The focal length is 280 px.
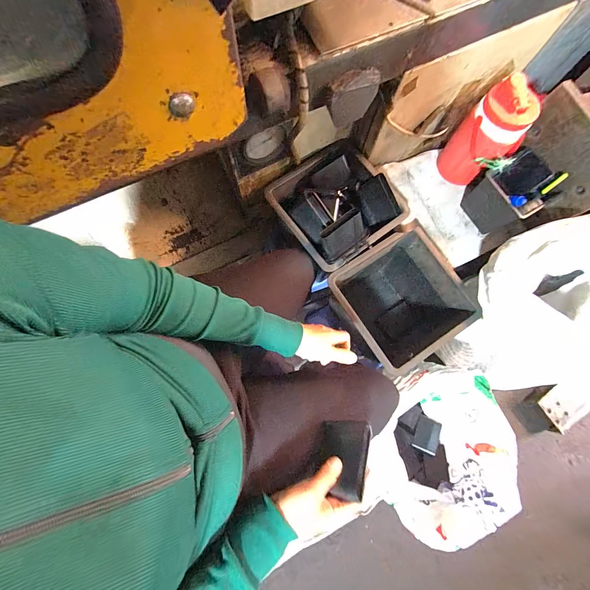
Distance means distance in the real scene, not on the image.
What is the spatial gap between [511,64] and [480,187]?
25.0 centimetres

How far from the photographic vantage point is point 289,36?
1.281 feet

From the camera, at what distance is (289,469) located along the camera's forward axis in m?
0.421

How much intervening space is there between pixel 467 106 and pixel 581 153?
0.860 feet

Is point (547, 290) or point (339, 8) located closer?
point (339, 8)

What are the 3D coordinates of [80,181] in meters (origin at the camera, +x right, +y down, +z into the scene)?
(-0.257, -0.136, 0.337)

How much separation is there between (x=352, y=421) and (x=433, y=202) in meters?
0.597

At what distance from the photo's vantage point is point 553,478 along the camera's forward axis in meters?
0.977

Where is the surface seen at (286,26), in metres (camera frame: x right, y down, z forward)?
(-0.011, -0.365, 0.383)

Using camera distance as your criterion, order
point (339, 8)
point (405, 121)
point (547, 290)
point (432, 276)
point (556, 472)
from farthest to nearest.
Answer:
1. point (556, 472)
2. point (547, 290)
3. point (432, 276)
4. point (405, 121)
5. point (339, 8)

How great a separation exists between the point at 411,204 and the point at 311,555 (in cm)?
116.4

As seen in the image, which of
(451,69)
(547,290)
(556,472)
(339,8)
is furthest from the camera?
(556,472)

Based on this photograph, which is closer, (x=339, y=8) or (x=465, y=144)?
(x=339, y=8)

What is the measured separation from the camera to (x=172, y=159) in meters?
0.370

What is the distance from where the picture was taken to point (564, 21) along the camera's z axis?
58.3 cm

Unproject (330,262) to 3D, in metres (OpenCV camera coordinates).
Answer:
(0.081, -0.075, 0.646)

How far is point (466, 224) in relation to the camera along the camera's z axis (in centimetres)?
72.7

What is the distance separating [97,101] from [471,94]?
30.12 inches

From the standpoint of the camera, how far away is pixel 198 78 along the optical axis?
29.3cm

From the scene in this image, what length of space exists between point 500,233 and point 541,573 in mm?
1106

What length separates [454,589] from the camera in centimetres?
91.2

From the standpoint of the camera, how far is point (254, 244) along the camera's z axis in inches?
36.04

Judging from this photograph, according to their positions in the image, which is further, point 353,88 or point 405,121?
point 405,121
